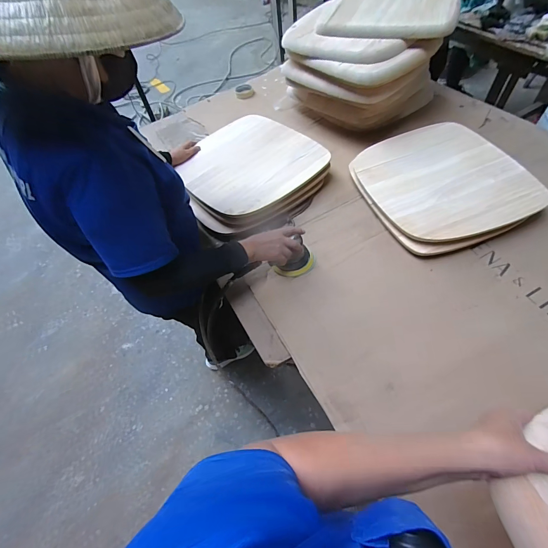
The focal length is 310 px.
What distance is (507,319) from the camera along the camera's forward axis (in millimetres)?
706

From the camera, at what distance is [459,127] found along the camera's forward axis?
99.3 centimetres

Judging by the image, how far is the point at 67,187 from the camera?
48.4 centimetres

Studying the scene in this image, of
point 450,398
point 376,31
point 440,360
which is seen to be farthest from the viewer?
point 376,31

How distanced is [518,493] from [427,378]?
0.303 m

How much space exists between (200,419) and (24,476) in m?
0.798

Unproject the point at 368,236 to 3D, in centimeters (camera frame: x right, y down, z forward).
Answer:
(25.6, -10.1, 85.0)

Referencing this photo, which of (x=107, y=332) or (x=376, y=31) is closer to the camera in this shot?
(x=376, y=31)

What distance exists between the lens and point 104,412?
1.482 metres

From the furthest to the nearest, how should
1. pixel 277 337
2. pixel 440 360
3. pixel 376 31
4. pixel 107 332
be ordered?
pixel 107 332, pixel 376 31, pixel 277 337, pixel 440 360

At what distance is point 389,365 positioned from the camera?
0.665 metres

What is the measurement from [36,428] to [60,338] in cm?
45.9

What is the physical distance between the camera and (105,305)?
1.778m

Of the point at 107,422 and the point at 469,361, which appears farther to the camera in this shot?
the point at 107,422

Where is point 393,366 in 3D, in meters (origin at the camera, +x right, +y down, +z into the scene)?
(0.253, 0.196, 0.663)

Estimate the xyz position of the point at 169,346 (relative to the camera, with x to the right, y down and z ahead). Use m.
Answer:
(-0.538, 0.374, 1.617)

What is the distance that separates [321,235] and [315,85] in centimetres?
55.7

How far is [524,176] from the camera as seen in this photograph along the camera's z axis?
85.7cm

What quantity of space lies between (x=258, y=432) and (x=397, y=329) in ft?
2.983

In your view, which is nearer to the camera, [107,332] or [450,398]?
[450,398]

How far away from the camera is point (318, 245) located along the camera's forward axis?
848mm

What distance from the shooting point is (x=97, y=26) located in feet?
1.261

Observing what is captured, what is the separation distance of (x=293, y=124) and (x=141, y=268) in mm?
890
